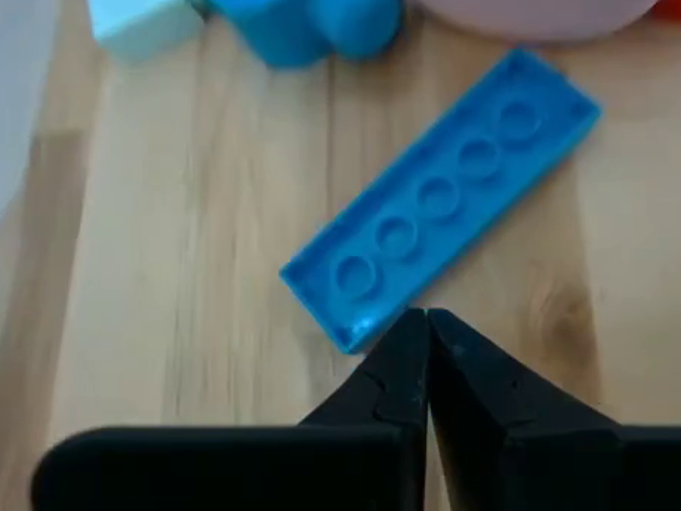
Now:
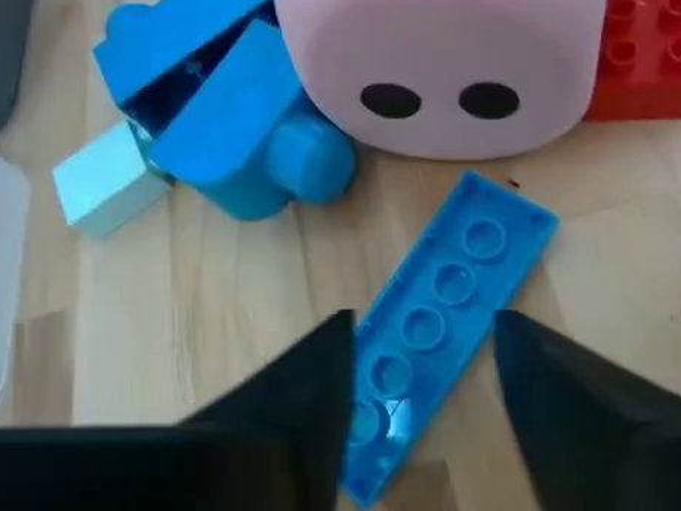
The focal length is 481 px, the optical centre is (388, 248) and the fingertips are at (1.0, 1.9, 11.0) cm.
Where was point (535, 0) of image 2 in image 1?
out of view
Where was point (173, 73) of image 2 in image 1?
out of view
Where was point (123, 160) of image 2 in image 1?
out of view
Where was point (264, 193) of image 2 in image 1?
[299, 39]
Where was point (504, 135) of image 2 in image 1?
[567, 9]
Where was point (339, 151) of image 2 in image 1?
[385, 1]
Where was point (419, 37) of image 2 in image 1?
out of view
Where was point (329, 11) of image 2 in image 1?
out of view
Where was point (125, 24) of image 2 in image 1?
out of view
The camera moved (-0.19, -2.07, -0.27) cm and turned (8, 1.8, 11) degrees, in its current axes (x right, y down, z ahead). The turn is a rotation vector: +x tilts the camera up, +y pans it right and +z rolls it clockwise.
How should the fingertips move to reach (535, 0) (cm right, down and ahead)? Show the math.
In image 1: out of view, so can't triangulate
Depth ≈ 10.0 cm
Right of the camera = (x - centre x) · depth / focal length = (535 - 388) · 10.0 / 481 = 3.1 cm
Down from the camera = (y - centre y) · depth / focal length = (0 - 248) · 10.0 / 481 = -5.2 cm
Offset = (right, down, depth) - fingertips = (3.1, -5.2, 10.0) - (1.0, 1.9, 11.0) = (2.1, -7.1, -1.0) cm
Between the fingers? no
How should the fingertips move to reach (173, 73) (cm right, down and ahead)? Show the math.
In image 1: out of view, so can't triangulate
Depth ≈ 18.0 cm
Right of the camera = (x - centre x) · depth / focal length = (173 - 388) · 18.0 / 481 = -8.0 cm
Down from the camera = (y - centre y) · depth / focal length = (73 - 248) · 18.0 / 481 = -6.5 cm
Offset = (right, down, depth) - fingertips = (-8.0, -6.5, 18.0) - (1.0, 1.9, 11.0) = (-9.0, -8.4, 7.0) cm
Between the fingers? no
